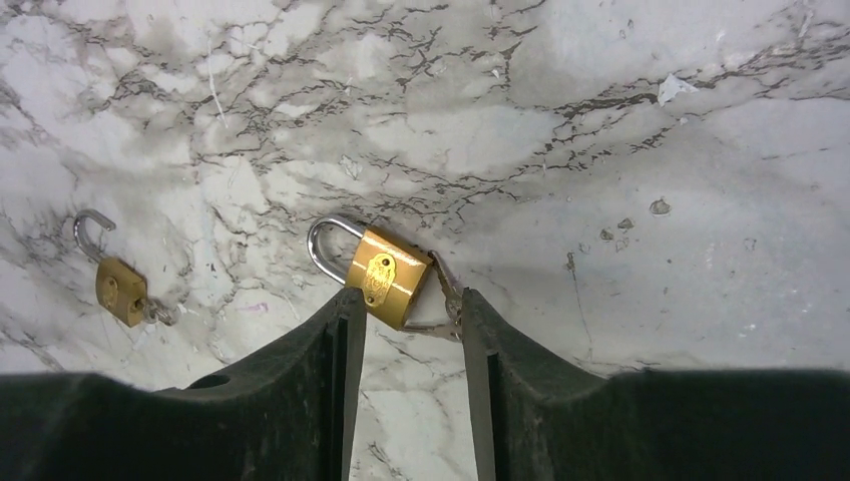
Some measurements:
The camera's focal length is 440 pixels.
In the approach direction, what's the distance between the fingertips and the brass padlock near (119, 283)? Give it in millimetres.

Around 74 millimetres

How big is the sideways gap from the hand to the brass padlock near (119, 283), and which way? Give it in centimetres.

18.8 centimetres to the left

